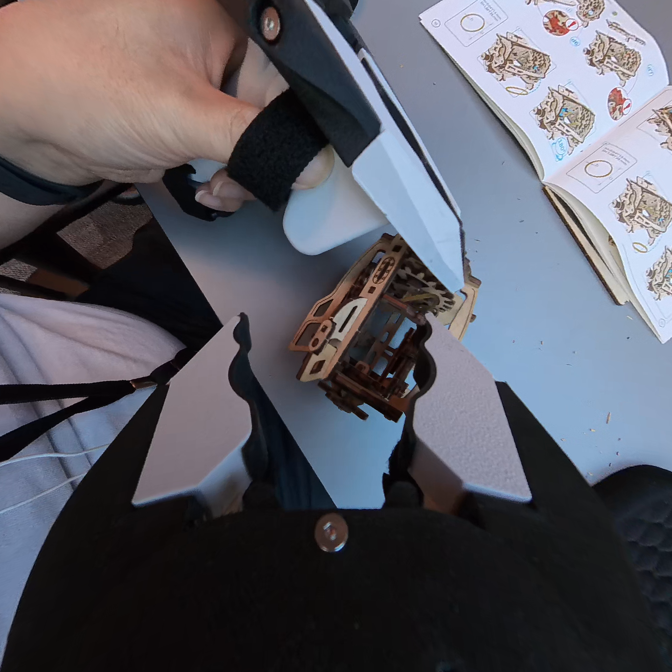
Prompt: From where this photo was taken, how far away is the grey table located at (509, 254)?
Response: 20.6 centimetres

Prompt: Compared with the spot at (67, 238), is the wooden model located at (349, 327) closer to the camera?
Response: Yep

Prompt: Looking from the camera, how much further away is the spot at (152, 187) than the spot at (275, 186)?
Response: 8.5 centimetres

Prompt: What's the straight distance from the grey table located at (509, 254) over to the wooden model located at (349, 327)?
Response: 16.1 centimetres

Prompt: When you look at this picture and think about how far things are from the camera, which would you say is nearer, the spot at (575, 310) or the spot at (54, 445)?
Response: The spot at (54, 445)

